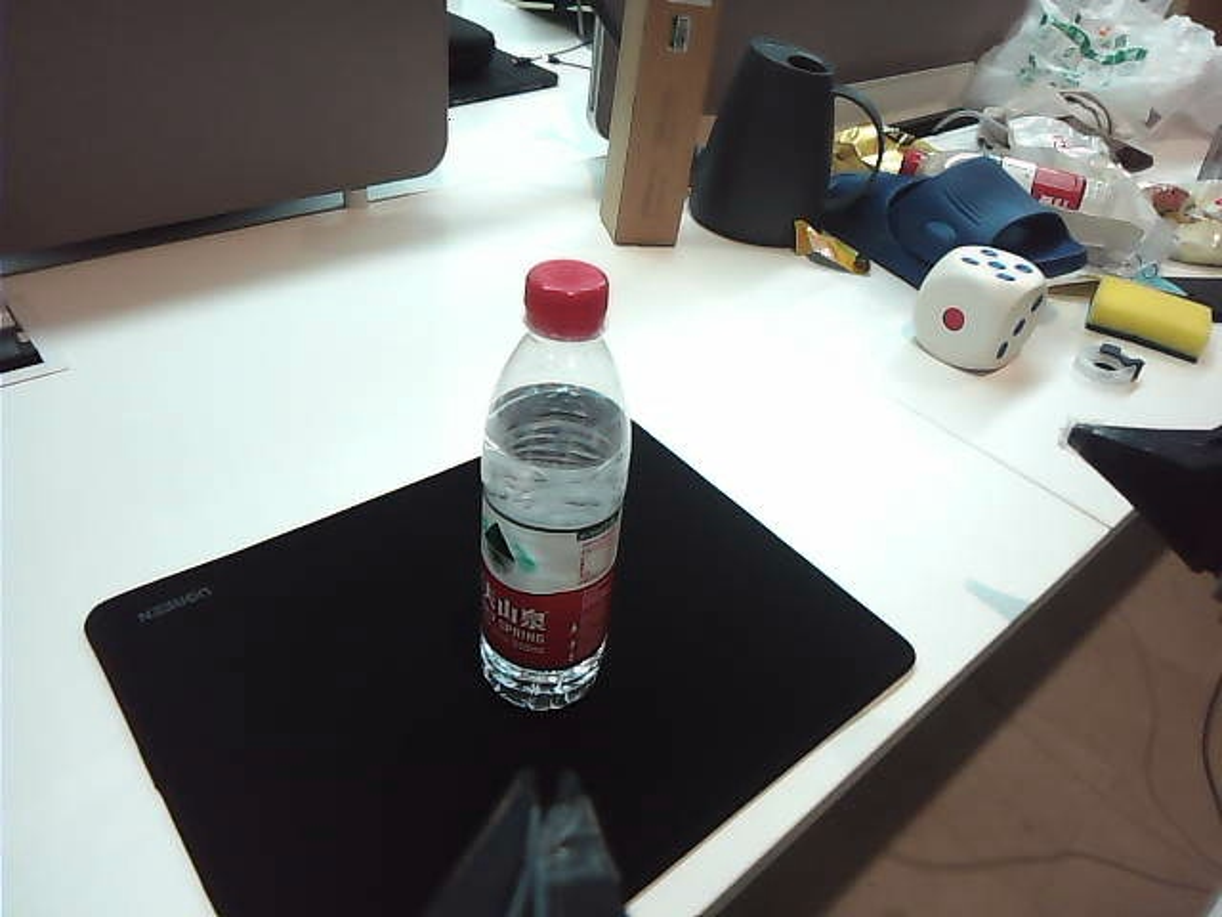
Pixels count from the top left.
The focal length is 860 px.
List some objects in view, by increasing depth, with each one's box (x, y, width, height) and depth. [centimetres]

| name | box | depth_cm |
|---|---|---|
| plastic water bottle | [479, 260, 151, 451] | 34.8 |
| black mouse pad | [86, 428, 827, 489] | 41.8 |
| black monitor | [0, 0, 447, 254] | 66.5 |
| white dice | [915, 246, 131, 125] | 72.2 |
| tape roll | [1075, 344, 69, 40] | 77.5 |
| yellow sponge | [1086, 275, 126, 86] | 81.5 |
| blue slipper | [821, 157, 265, 130] | 86.4 |
| black kettle | [689, 36, 193, 210] | 86.6 |
| yellow snack wrapper | [794, 220, 77, 55] | 88.4 |
| plastic water bottle | [899, 147, 214, 69] | 92.1 |
| yellow snack wrapper | [832, 124, 100, 48] | 101.9 |
| black mouse pad | [449, 50, 109, 57] | 120.5 |
| white plastic bag | [968, 0, 254, 138] | 128.2 |

